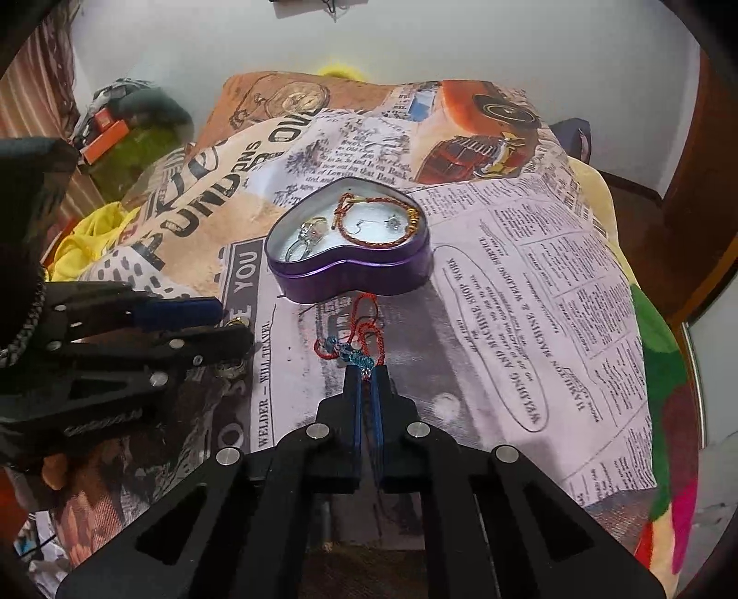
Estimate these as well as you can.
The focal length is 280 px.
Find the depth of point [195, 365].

Approx. 11.6 centimeters

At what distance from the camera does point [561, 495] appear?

Approx. 4.4 centimeters

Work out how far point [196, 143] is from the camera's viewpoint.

Approx. 48.2 centimeters

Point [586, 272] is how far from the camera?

Approx. 15.4 centimeters

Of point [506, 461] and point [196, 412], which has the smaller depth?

Point [506, 461]

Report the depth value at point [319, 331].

Approx. 15.5 centimeters

